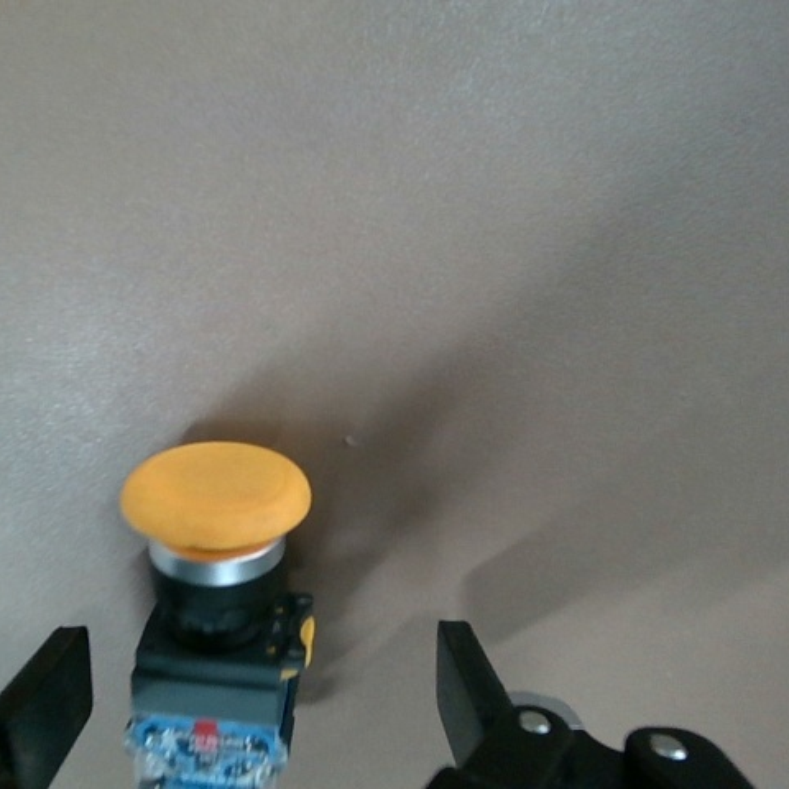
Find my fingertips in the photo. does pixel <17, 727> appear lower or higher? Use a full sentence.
Pixel <17, 727> is lower in the photo.
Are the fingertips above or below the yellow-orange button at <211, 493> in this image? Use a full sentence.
The fingertips appear below the yellow-orange button at <211, 493> in the image.
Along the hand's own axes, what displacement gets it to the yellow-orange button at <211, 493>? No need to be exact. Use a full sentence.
In the tool frame, the yellow-orange button at <211, 493> is offset from the fingertips by 8 mm left, 47 mm up and 35 mm back.
